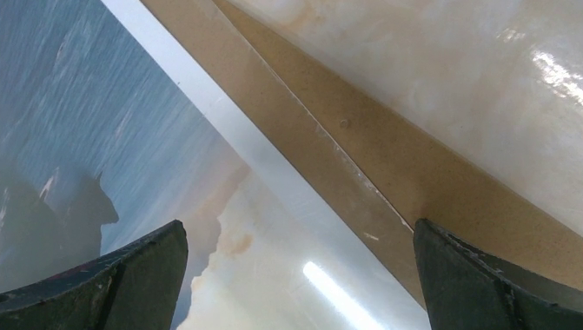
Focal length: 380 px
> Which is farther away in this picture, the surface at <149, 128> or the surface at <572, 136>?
the surface at <149, 128>
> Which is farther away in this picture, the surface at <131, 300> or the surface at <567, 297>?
the surface at <131, 300>
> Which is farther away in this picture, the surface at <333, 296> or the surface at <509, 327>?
the surface at <333, 296>
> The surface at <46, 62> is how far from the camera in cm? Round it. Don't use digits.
twenty-two centimetres
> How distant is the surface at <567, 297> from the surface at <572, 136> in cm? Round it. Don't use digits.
seven centimetres
